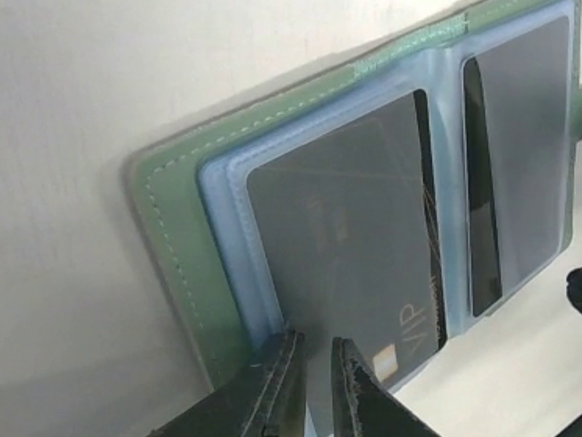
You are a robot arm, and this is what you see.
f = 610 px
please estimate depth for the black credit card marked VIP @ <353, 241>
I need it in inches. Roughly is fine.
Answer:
6
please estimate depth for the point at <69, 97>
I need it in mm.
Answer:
112
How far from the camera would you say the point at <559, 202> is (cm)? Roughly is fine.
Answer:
22
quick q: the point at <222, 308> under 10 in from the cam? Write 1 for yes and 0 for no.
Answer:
1
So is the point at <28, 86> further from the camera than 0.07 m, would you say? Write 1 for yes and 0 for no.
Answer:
1
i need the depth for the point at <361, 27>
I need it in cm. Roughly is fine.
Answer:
15
